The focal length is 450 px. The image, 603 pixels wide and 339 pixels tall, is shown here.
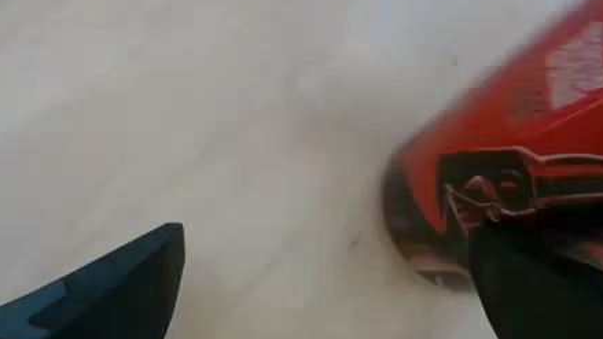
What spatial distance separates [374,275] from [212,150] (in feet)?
0.241

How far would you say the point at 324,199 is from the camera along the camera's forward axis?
0.164 metres

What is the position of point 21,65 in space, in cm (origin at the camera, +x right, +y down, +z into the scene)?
(-9.9, -3.7, 15.1)

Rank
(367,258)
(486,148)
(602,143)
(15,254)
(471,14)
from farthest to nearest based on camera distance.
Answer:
(471,14) → (367,258) → (15,254) → (486,148) → (602,143)

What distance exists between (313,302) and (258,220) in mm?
34

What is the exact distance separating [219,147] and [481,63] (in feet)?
0.408

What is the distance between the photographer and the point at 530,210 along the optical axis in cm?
10.2

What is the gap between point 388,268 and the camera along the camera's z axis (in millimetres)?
163

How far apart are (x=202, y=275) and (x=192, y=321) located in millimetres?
15

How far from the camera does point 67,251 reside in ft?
0.454

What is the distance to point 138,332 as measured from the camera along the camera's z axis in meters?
0.081

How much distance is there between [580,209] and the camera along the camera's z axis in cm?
9.3

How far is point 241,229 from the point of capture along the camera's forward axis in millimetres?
154

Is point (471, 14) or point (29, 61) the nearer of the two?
point (29, 61)

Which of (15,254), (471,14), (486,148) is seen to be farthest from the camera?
(471,14)

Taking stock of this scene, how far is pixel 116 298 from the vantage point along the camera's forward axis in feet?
0.236

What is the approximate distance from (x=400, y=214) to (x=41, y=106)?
13.4 centimetres

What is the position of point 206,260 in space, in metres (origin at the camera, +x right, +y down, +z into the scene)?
(-0.032, 0.030, 0.148)

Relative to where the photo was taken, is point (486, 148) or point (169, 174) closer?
point (486, 148)

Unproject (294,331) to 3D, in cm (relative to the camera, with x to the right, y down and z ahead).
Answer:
(-0.2, 5.4, 14.8)

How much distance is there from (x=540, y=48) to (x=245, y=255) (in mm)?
105

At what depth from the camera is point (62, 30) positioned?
0.521 feet

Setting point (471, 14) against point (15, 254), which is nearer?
point (15, 254)
